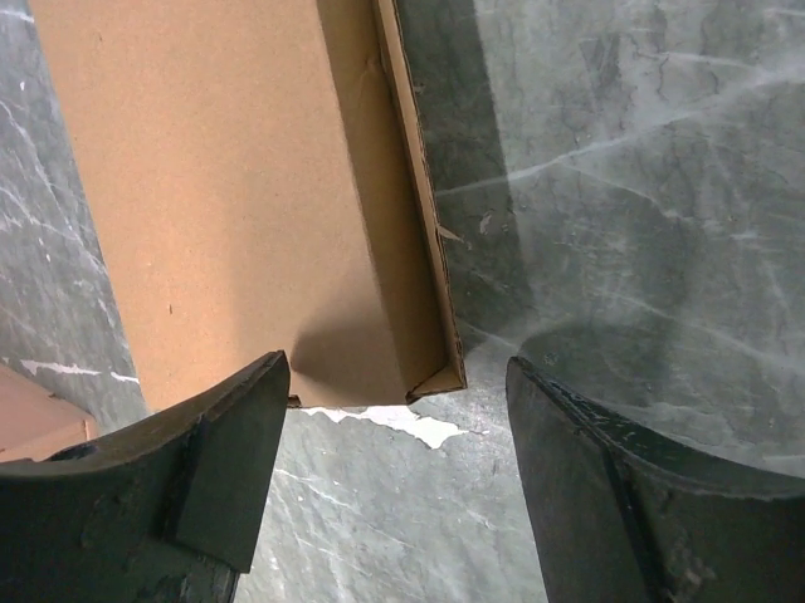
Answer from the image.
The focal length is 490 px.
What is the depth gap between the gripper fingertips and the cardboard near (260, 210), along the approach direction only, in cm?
about 3.5 cm
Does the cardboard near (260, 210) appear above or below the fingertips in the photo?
above
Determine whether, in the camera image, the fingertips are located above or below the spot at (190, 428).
above
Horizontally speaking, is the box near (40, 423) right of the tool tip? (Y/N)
N
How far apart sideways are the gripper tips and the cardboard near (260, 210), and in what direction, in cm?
4.4 cm to the left
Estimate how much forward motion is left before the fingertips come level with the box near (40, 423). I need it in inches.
about 1.9 in
